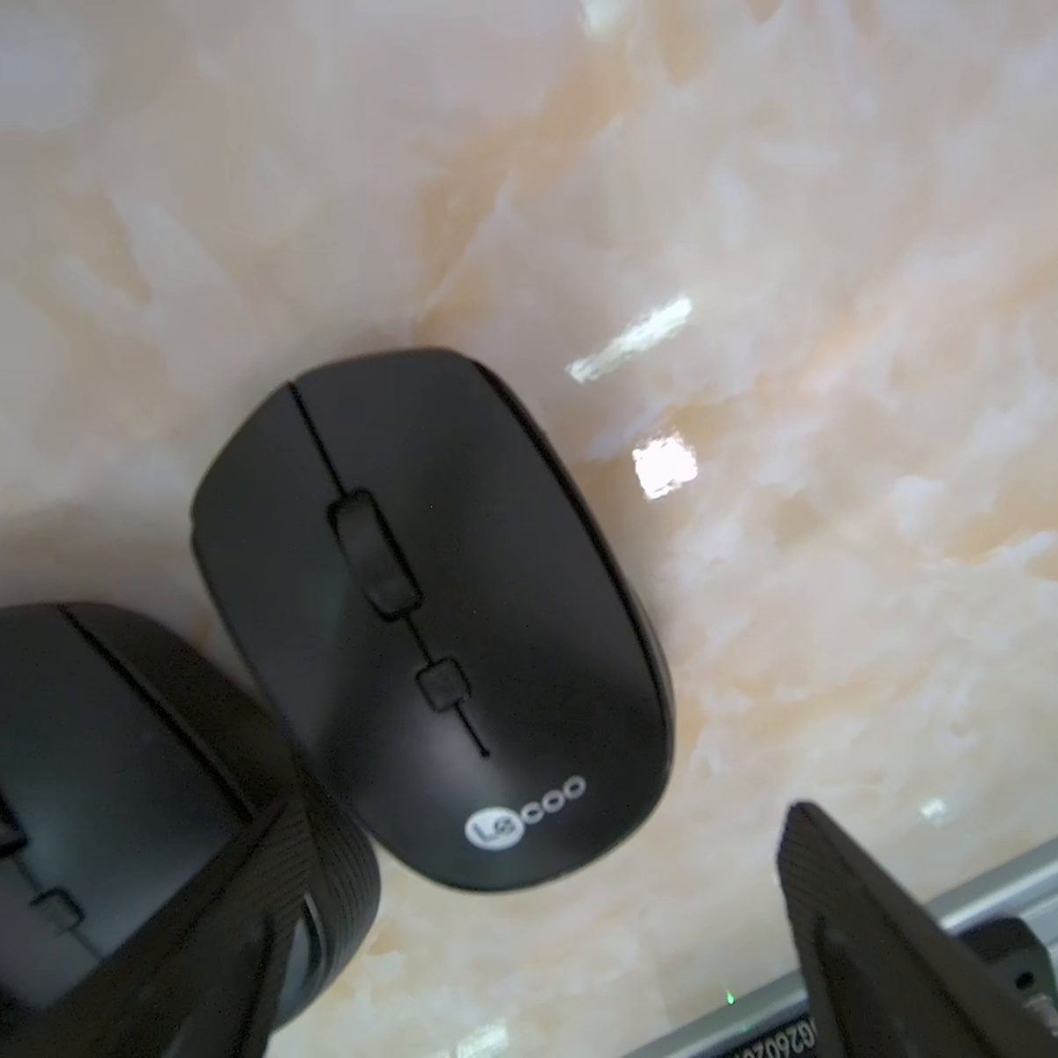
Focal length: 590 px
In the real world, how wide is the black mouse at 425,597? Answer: The black mouse at 425,597: about 5.3 centimetres.
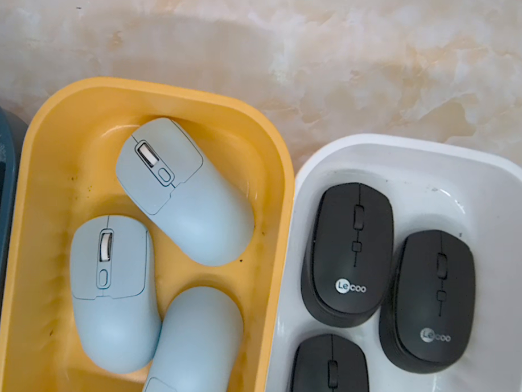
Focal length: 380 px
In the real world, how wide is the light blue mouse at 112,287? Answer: The light blue mouse at 112,287: about 5.5 centimetres.
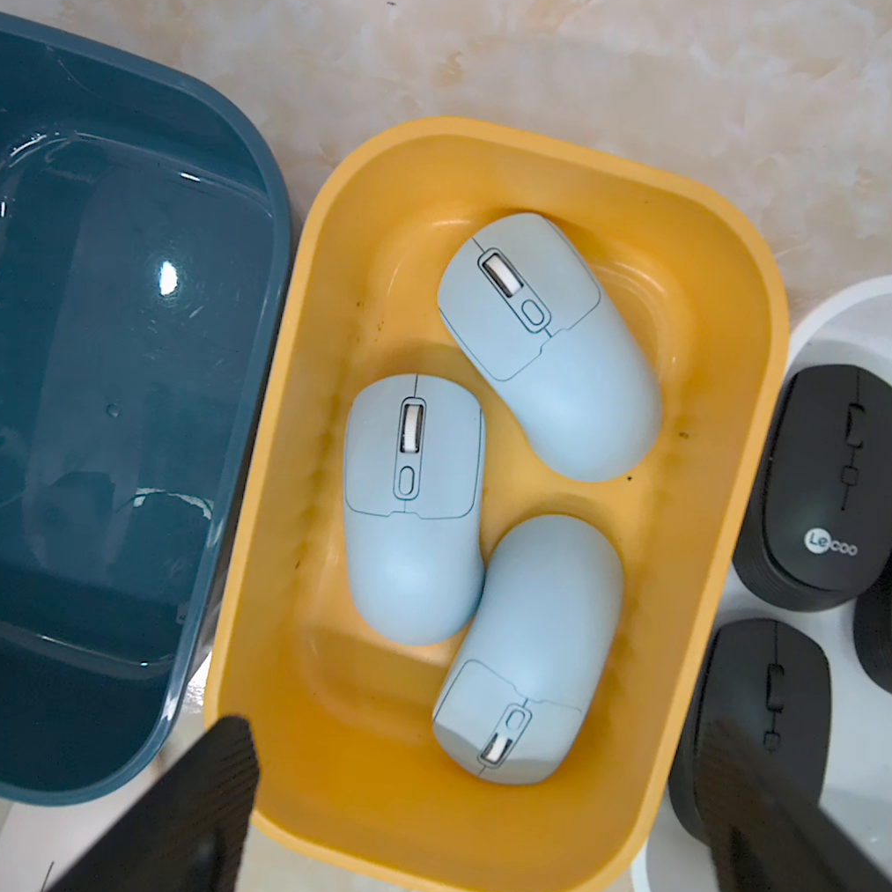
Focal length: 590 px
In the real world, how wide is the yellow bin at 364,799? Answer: The yellow bin at 364,799: about 16.2 centimetres.
